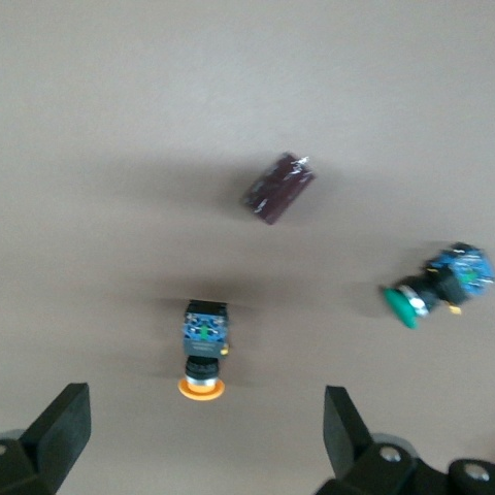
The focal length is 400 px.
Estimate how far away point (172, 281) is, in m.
0.344
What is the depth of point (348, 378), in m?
0.365
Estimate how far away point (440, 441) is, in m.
0.380
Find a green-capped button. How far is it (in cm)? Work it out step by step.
Position in the image: (436, 283)
Opposite edges: (395, 315), (487, 258)
Apparent size = sqrt((487 - 395)^2 + (315 - 258)^2) = 108 px
Physical size ≈ 8.2 cm
Depth = focal length * physical size / apparent size = 400 * 8.2 / 108 = 30.4 cm
